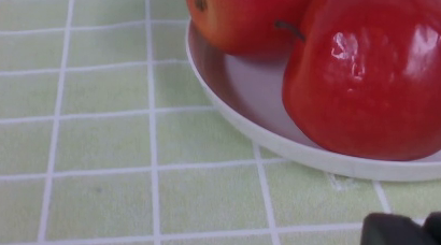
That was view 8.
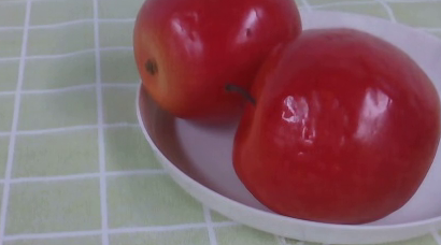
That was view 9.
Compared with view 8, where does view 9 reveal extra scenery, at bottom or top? top
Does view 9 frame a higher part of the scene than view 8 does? yes
